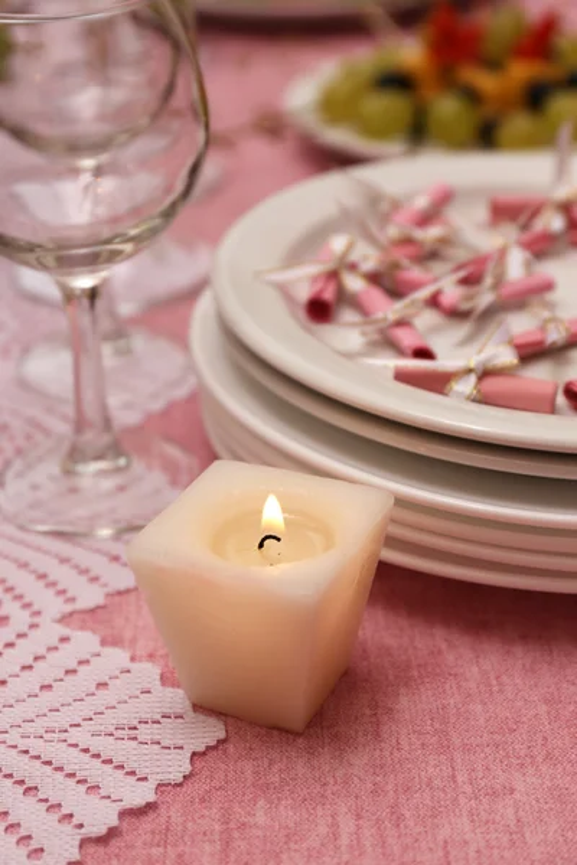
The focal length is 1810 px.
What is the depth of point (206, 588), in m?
0.48
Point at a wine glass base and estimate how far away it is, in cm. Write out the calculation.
Location: (124, 372)
Edge pixels: (19, 368), (194, 379)
Span in pixels = sqrt((194 - 19)**2 + (379 - 368)**2) = 175 px
Real span ~ 6.6 cm
Depth = focal length * real span / span in pixels = 1810 * 6.6 / 175 = 68.3 cm
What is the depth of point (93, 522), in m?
0.58
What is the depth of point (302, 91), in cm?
87.4
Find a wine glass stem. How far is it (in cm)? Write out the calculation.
Location: (88, 388)
Edge pixels: (81, 289), (95, 473)
Span in pixels = sqrt((95 - 81)**2 + (473 - 289)**2) = 185 px
Real span ~ 6.1 cm
Depth = focal length * real span / span in pixels = 1810 * 6.1 / 185 = 59.7 cm
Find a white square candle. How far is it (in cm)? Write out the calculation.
Location: (261, 587)
Edge pixels: (230, 714), (293, 472)
Span in pixels = sqrt((293 - 230)**2 + (714 - 472)**2) = 250 px
Real span ~ 6.7 cm
Depth = focal length * real span / span in pixels = 1810 * 6.7 / 250 = 48.5 cm
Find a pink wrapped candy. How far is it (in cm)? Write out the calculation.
Location: (489, 388)
Edge pixels: (395, 374), (556, 398)
Span in pixels = sqrt((556 - 395)**2 + (398 - 374)**2) = 163 px
Real span ~ 4.8 cm
Depth = focal length * real span / span in pixels = 1810 * 4.8 / 163 = 53.3 cm
